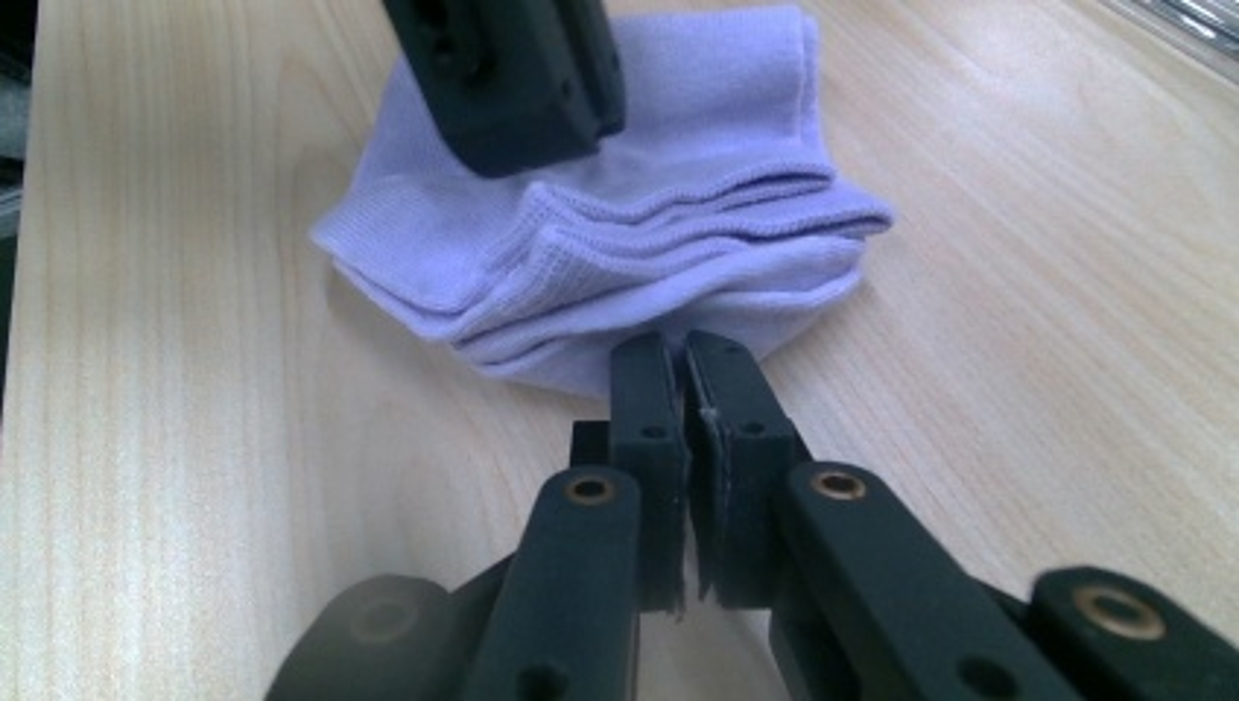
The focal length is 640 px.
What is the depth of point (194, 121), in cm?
17.1
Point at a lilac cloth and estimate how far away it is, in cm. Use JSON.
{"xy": [694, 229], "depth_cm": 9.5}
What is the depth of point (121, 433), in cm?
12.3
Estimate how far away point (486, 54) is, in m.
0.09
